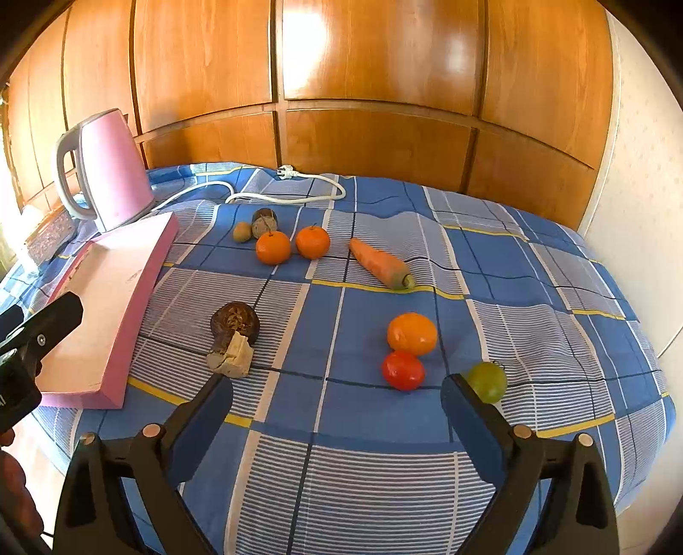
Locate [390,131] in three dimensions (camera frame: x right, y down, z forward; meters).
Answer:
(0.105, -0.315, 0.418)

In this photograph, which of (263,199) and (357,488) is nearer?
(357,488)

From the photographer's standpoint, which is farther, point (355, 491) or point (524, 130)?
point (524, 130)

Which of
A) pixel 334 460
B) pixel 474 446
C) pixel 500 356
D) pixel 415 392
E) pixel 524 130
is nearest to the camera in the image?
pixel 474 446

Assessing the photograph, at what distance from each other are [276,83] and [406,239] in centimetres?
39.6

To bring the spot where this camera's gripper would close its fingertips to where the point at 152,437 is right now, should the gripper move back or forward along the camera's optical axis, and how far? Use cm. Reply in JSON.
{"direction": "back", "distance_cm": 7.2}

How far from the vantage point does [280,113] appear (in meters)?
0.418

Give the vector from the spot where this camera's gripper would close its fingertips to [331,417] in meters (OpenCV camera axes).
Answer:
(-0.003, 0.043, 0.032)

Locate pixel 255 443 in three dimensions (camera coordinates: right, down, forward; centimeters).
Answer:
(-5.1, 9.3, 14.5)

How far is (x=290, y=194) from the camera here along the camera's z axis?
0.404 metres

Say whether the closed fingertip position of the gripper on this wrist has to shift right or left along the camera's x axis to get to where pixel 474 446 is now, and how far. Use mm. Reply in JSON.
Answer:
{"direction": "right", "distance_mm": 47}

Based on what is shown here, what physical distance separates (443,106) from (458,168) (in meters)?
0.135

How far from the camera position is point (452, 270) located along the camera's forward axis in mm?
285

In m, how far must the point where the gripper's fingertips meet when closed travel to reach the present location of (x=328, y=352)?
0.074

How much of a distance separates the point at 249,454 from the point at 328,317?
132mm

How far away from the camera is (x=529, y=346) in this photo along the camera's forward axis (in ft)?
0.659

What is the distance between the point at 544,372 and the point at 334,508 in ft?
0.664

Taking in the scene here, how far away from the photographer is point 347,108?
0.399 meters

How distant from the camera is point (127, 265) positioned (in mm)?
278

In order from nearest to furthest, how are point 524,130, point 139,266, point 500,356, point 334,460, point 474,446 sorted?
point 474,446 < point 334,460 < point 500,356 < point 139,266 < point 524,130

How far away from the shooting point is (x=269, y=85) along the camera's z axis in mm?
370

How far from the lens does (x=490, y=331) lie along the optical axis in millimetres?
217

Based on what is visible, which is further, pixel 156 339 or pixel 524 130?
pixel 524 130

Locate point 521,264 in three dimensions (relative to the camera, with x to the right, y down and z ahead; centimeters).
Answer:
(25.7, -4.6, 29.7)

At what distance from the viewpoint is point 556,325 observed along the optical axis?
0.217m

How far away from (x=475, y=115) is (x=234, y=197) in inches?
18.39

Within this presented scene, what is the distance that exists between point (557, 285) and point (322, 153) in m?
0.474
